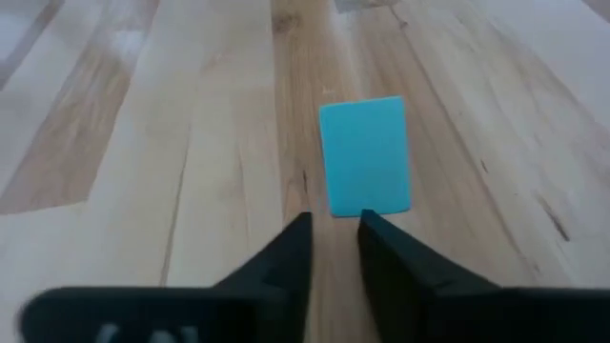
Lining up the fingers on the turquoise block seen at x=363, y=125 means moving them 0.009 m to the right and 0.033 m up.
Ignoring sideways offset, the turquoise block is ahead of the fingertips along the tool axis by 0.015 m.
